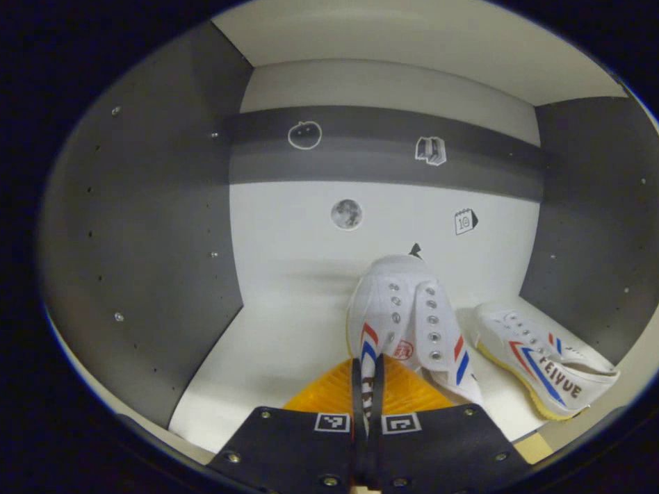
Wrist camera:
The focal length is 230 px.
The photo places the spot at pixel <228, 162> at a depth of 26.3 cm.
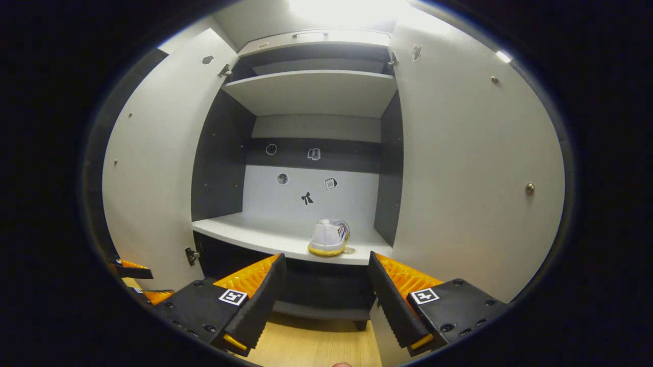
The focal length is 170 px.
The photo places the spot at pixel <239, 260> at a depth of 45.9 cm.
